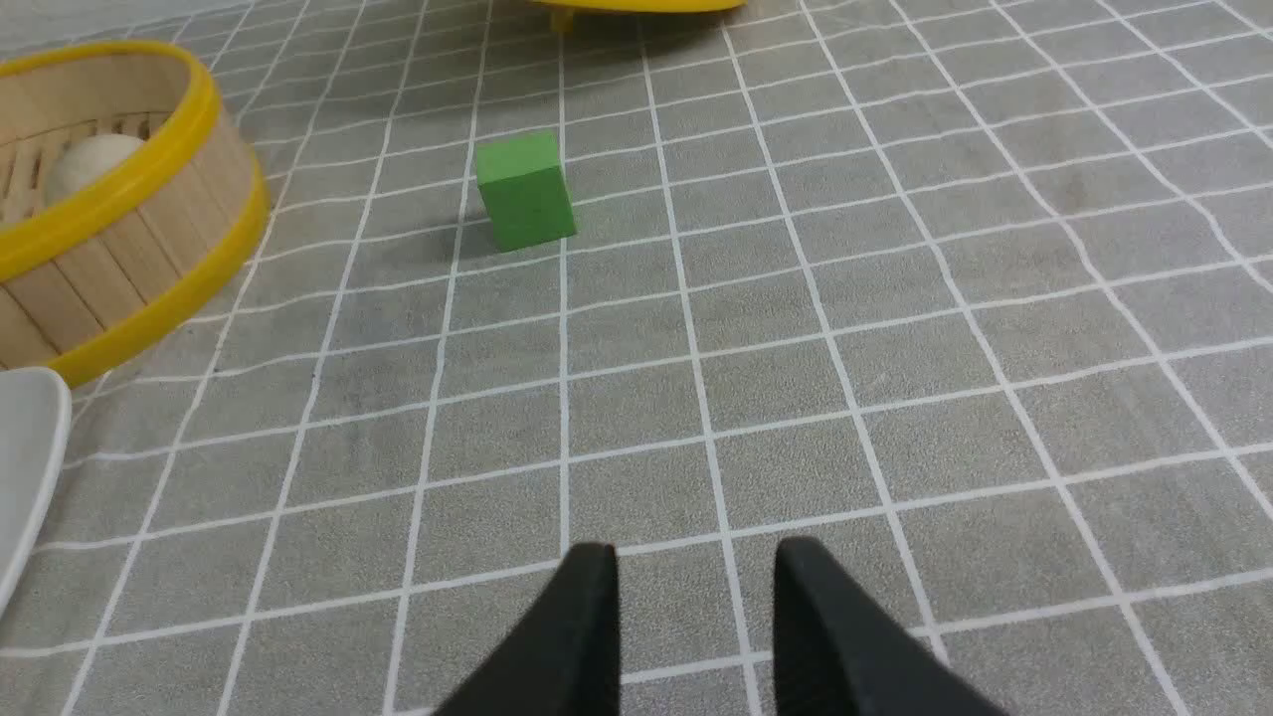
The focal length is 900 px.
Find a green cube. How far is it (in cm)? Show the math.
Position in the image: (514, 162)
Edge pixels: (511, 138), (536, 244)
Apparent span = sqrt((536 - 511)**2 + (244 - 138)**2) = 109 px
Actual span ~ 4.8 cm
Depth = focal length * actual span / apparent span = 900 * 4.8 / 109 = 39.6 cm
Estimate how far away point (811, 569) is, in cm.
10.4
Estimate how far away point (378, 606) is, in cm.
27.2
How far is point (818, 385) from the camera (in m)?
0.309
